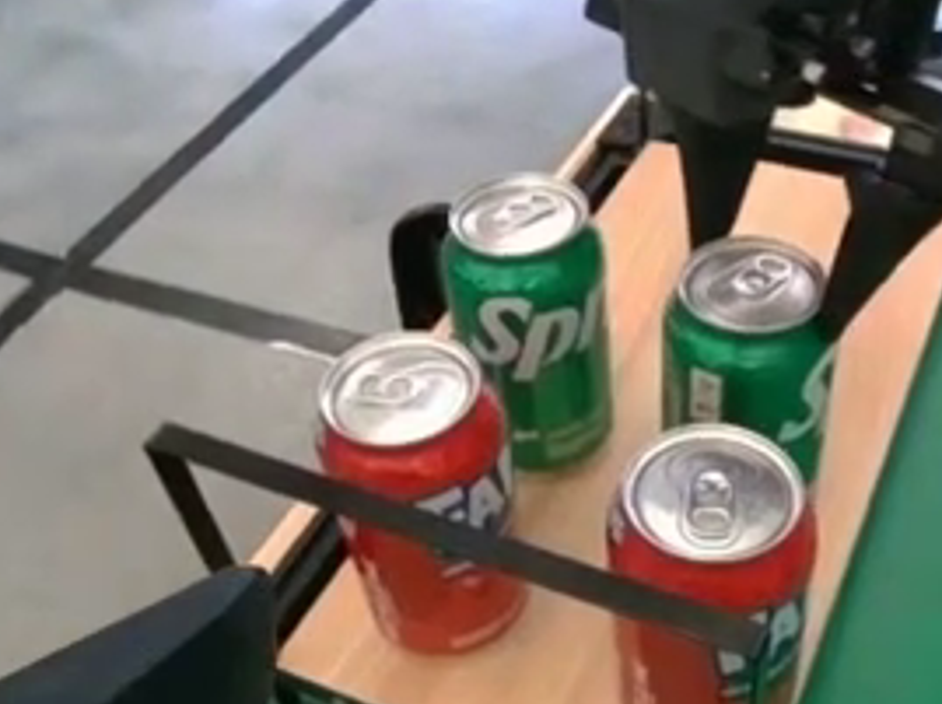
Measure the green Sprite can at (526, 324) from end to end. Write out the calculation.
Physical size ~ 12.6 cm
Edge pixels: (518, 176), (535, 466)
Size in pixels = sqrt((535 - 518)**2 + (466 - 176)**2) = 290 px
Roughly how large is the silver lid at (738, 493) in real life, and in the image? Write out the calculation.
Physical size ~ 5.6 cm
Edge pixels: (621, 493), (803, 493)
Size in pixels = 803 - 621 = 182 px
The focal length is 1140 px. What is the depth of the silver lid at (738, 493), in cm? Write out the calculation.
Distance from the camera = focal length * physical size / size in pixels = 1140 * 5.6 / 182 = 35.1 cm
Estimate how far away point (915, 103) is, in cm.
35.6
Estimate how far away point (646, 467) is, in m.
0.360
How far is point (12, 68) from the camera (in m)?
2.962
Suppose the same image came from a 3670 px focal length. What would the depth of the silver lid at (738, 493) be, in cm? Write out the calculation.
Distance from the camera = focal length * physical size / size in pixels = 3670 * 5.6 / 182 = 112.9 cm
